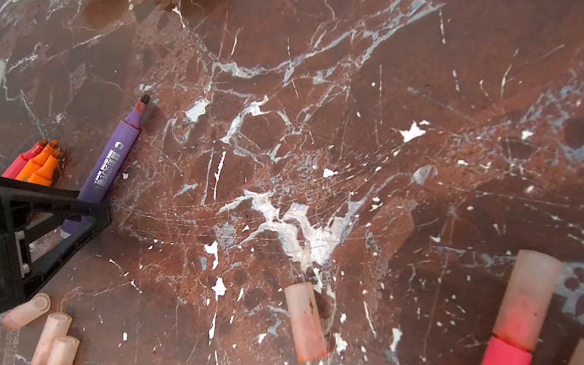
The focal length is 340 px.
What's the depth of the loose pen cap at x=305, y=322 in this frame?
~16.8 cm

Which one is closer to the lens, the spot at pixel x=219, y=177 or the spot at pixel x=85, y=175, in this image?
the spot at pixel x=219, y=177

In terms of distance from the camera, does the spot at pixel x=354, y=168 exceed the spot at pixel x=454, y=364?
yes

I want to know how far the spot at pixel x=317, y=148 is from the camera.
~20.6 cm

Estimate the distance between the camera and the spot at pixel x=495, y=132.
~16.5 cm

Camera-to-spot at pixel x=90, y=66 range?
~33.9 cm

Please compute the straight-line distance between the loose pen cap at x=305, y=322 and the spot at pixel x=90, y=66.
~31.2 cm

